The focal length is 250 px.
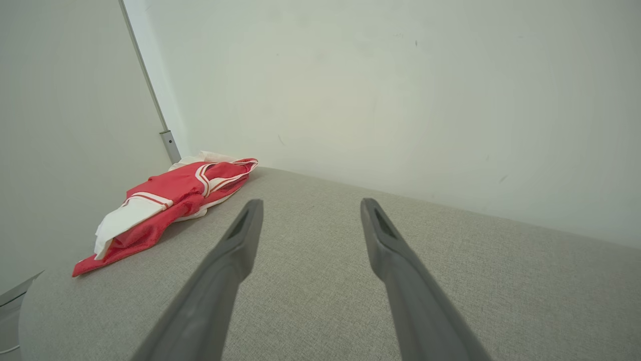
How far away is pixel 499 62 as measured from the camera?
1.277 feet

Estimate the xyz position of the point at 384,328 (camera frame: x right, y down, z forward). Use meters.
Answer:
(0.058, 0.132, 0.217)

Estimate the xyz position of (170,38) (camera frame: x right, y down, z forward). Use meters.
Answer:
(-0.540, -0.511, 0.872)

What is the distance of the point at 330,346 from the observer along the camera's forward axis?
211 mm

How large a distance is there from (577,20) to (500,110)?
5.83 inches

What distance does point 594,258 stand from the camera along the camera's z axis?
260mm

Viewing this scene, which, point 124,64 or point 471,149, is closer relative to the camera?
point 471,149

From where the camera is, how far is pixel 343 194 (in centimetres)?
45.1

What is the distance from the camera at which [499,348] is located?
7.49 inches

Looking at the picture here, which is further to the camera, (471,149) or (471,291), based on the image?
(471,149)

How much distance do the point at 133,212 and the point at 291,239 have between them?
25.3 centimetres

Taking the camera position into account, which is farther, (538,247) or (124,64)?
(124,64)

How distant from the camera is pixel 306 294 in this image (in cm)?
25.9

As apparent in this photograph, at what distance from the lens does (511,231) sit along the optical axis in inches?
12.45

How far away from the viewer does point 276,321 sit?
0.237 meters

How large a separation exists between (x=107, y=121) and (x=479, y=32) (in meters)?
1.152

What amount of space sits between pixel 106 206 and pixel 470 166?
120.3 centimetres
